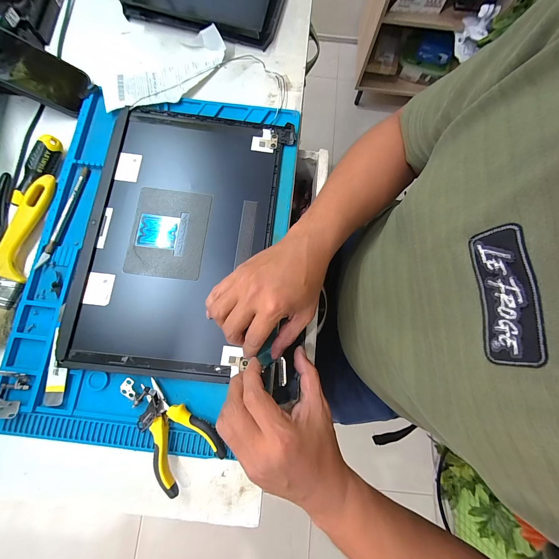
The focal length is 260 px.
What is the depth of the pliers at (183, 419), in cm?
29.3
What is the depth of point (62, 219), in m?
0.34
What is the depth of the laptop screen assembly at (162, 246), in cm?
34.6
